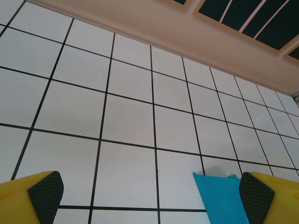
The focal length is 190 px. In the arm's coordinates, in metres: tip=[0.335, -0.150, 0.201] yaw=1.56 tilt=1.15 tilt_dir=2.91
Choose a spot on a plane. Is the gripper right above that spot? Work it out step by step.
Plane: pixel (219, 198)
Going straight down, the gripper lands at: (87, 221)
Error right in the image ≈ 0.218 m
Error up in the image ≈ 0.042 m
Image right, in the arm's axes = (cos(yaw), sin(yaw)) = (cos(1.56), sin(1.56)) = (0.011, 1.000)
Image up, in the arm's axes = (-sin(yaw), cos(yaw)) = (-1.000, 0.011)
Move = error right × image right + error up × image up = 0.218 × (0.011, 1.000) + 0.042 × (-1.000, 0.011) = (-0.040, 0.218) m
Goal = tip + move = (0.335, -0.150) + (-0.040, 0.218) = (0.295, 0.068) m
Length of the move = √((-0.040)² + 0.218²) = 0.222 m
Lined up (within 0.02 m)? 0.222 ≥ 0.02, so no
